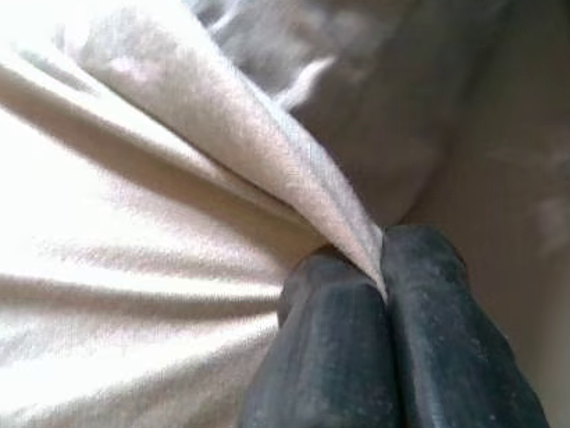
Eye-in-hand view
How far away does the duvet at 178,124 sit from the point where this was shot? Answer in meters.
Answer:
Roughly 0.105 m from the viewpoint.
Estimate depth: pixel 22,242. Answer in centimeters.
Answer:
10.3 cm.
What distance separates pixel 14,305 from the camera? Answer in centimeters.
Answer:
Roughly 9.8 cm from the viewpoint.
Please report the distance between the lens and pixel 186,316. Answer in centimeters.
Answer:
Maybe 10.0 cm.
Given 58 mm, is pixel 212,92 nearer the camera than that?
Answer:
no
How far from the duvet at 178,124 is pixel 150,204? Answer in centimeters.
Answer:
1.6 cm or so.
